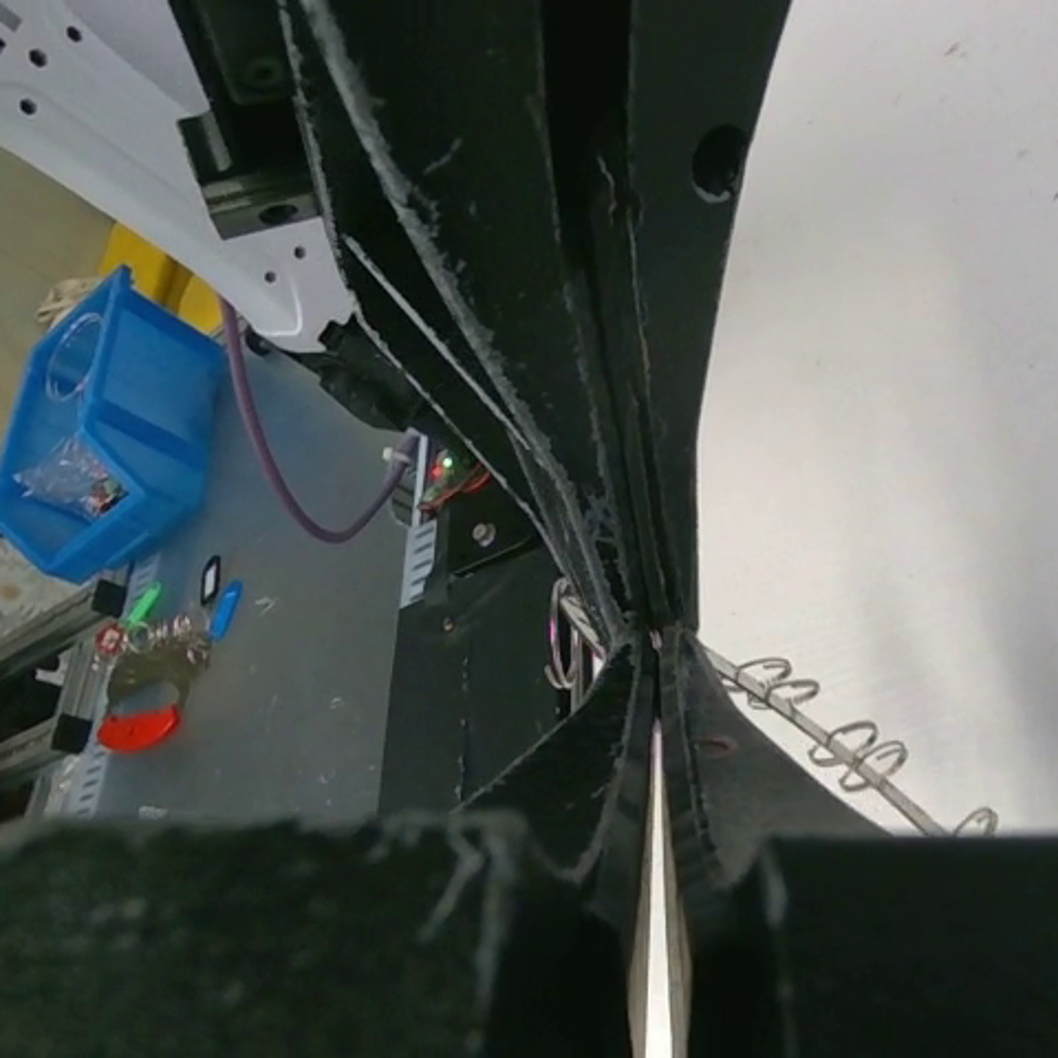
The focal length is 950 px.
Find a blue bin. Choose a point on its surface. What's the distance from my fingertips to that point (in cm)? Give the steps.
Where the fingertips would meet: at (658, 651), depth ≈ 14.9 cm
Blue bin: at (124, 375), depth ≈ 80.5 cm
Ahead = object depth − fingertip depth = 80.5 − 14.9 = 65.6 cm
Right of the fingertips ≈ -46.1 cm
Down from the fingertips ≈ -15.5 cm
Straight-line distance = √(ahead² + right² + down²) = √(65.6² + (-46.1)² + (-15.5)²) = 81.7 cm
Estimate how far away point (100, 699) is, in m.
0.78
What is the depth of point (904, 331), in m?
0.45
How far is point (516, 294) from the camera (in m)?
0.11
